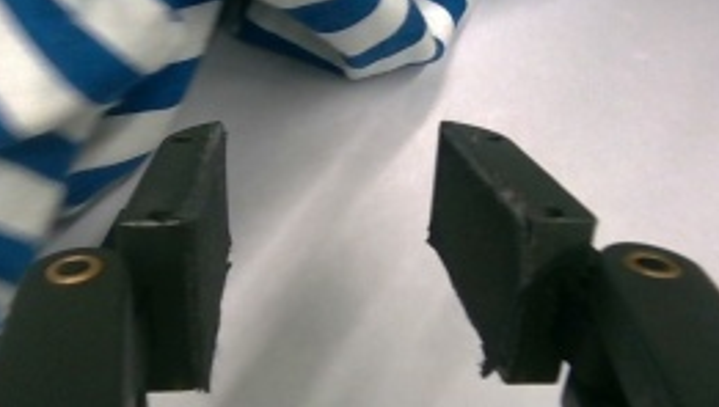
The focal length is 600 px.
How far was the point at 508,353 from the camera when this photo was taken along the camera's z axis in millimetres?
85

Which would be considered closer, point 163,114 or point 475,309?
point 475,309

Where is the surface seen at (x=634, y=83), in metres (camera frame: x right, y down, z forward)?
(0.072, -0.031, 0.165)

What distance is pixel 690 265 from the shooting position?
0.078 m

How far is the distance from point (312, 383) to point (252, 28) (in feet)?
0.276

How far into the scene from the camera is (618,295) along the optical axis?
7.3 cm

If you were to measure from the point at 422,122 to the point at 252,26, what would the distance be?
4.8cm

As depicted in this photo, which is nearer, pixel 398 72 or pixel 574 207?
pixel 574 207

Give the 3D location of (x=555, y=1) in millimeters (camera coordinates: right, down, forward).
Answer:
(53, -55, 170)

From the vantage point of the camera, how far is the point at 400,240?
0.457 ft

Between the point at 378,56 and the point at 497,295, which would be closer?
the point at 497,295

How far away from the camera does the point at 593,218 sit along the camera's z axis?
0.261 feet

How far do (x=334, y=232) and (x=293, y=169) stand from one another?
0.059 ft

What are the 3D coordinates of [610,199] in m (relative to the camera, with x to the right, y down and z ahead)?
(0.061, -0.001, 0.152)

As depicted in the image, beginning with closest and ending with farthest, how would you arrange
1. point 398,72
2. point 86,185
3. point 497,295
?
point 497,295 → point 86,185 → point 398,72

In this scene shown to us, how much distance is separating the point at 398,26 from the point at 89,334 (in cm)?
10.2

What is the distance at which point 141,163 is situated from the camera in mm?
132

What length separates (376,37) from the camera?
0.137 m

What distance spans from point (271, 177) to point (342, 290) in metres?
0.031

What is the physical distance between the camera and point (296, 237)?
135 millimetres

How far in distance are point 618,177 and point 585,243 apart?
83 mm

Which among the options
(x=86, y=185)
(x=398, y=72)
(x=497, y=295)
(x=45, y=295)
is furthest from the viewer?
(x=398, y=72)

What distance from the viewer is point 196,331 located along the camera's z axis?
7.9 centimetres
